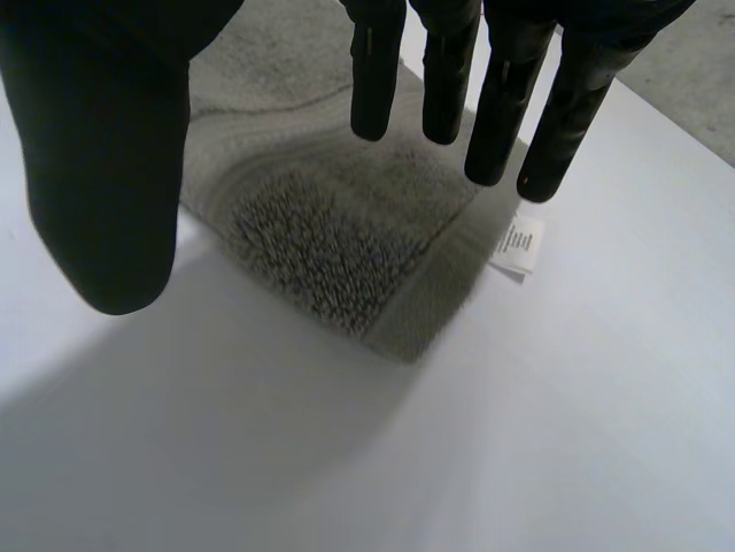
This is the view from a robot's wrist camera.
Tell me the distance between the point at <651, 104> and the point at <686, 112>. (in centimetres)
roughly 4.0 cm
The point at <625, 150> — depth? (in centimetres)
roughly 47.9 cm
Is distance camera to the point at <727, 208> smaller than 30 cm? Reply YES or NO.
NO
what is distance between the point at <701, 185> and the point at <624, 142>
(in centimetres)
roughly 10.7 cm
which one closer to camera, the point at <651, 104> or the point at <624, 142>?
the point at <624, 142>
The point at <688, 168> — depth? (in centimetres)
roughly 51.4 cm
How much distance separates the camera from the point at <701, 185>? (in centimetres)
roughly 50.3 cm
How far back from the lens is the point at <686, 112>? (in centimetres)
roughly 55.5 cm
